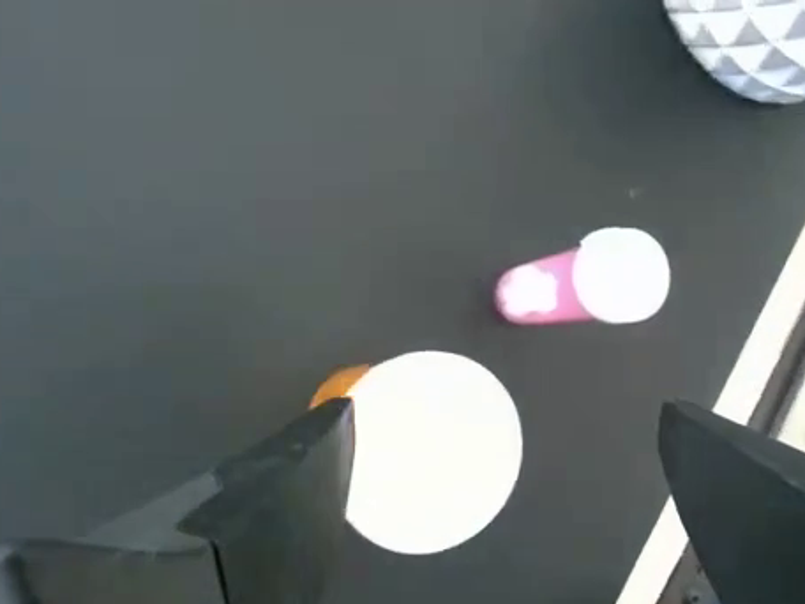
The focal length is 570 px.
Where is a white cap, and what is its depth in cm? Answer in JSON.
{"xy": [620, 274], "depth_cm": 16.0}
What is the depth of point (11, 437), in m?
0.15
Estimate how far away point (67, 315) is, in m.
0.16
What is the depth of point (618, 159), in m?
0.24
